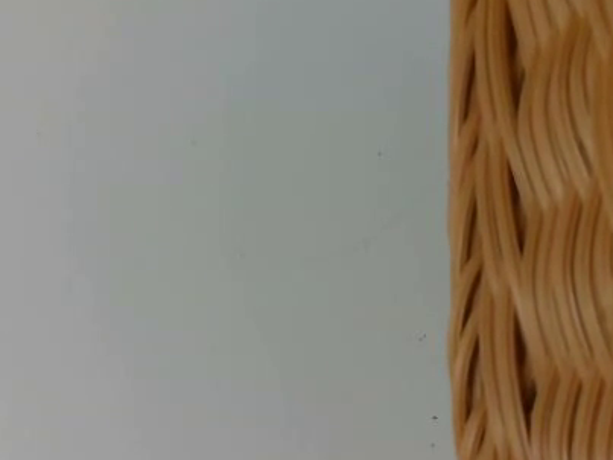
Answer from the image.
Question: How far does the camera sit from the spot at 210,346 (mm)? A rough figure will do.
Answer: 277 mm

Question: Find the distance between the spot at 52,128 and the camera. Answer in mm. A rough figure will do.
Answer: 277 mm

Question: the camera and the spot at 317,9 less than 600 mm apart?
Answer: yes

Question: How much distance separates the camera from the spot at 120,23 (mm)? A rough figure will do.
Answer: 287 mm

Question: What's the depth of the spot at 309,113 in this frame (mm)? A rough figure will do.
Answer: 296 mm

Question: Find the depth of the spot at 343,107. Answer in mm. A rough figure will do.
Answer: 299 mm

